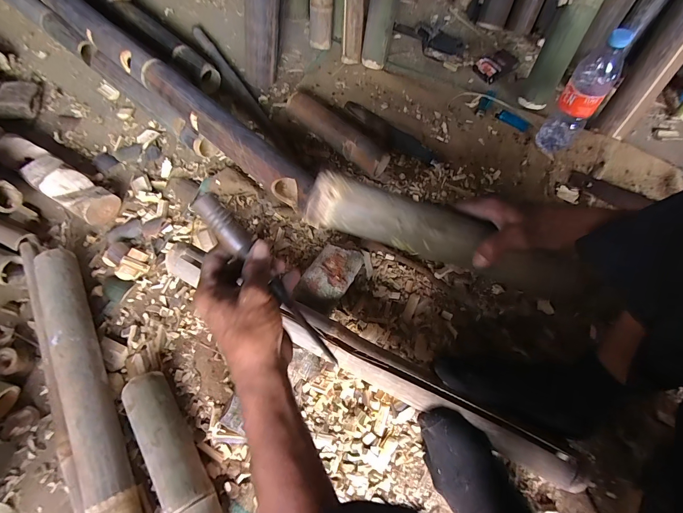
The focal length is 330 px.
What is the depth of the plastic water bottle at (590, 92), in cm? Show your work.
Opposite edges: (627, 28), (544, 153)
True span ≈ 28.7 cm
Apparent span = √((627 − 544)² + (153 − 28)²) = 150 px
Depth = focal length × true span ÷ apparent span = 330 × 28.7 ÷ 150 = 63.1 cm
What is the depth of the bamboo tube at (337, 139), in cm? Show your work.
Opposite edges: (289, 96), (386, 168)
True span ≈ 25.9 cm
Apparent span = √((386 − 289)² + (168 − 96)²) = 121 px
Depth = focal length × true span ÷ apparent span = 330 × 25.9 ÷ 121 = 70.6 cm
